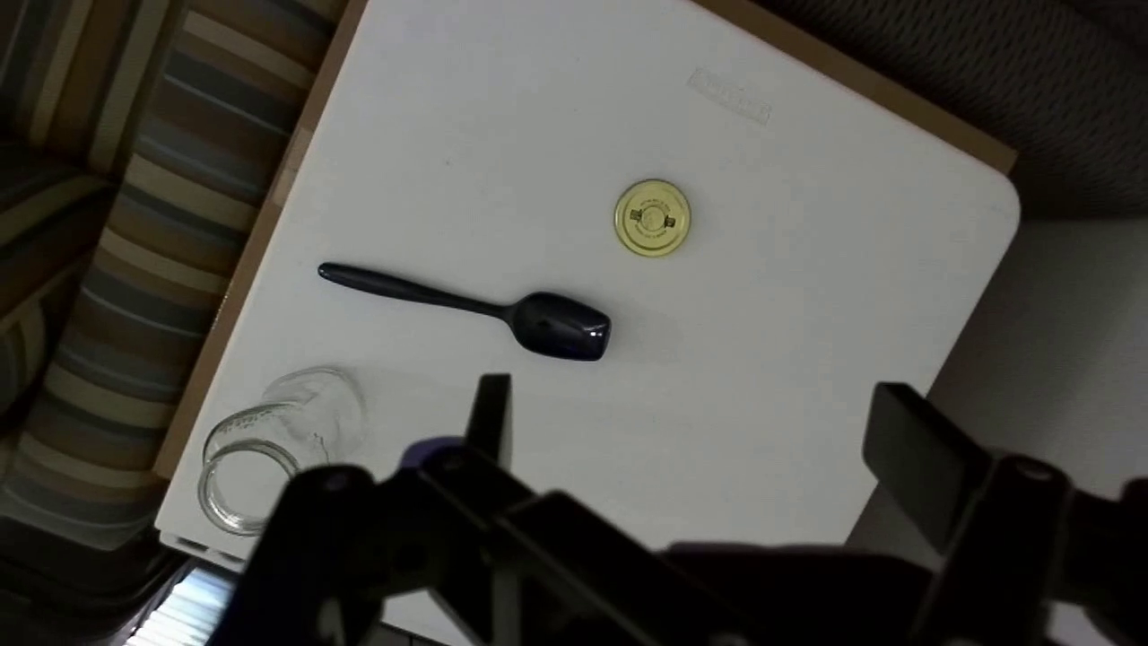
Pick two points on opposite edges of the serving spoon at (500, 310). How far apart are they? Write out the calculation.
Real size: about 24.2 cm
Opposite edges: (333, 263), (608, 341)
Size in the image = sqrt((608 - 333)^2 + (341 - 263)^2) = 286 px
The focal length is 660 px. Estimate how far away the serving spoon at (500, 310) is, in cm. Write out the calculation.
Depth = focal length * real size / size in the image = 660 * 24.2 / 286 = 55.8 cm
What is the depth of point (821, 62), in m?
0.59
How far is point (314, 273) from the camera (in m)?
0.56
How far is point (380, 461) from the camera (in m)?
0.59
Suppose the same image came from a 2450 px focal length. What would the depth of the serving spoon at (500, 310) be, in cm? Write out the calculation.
Depth = focal length * real size / size in the image = 2450 * 24.2 / 286 = 207.3 cm
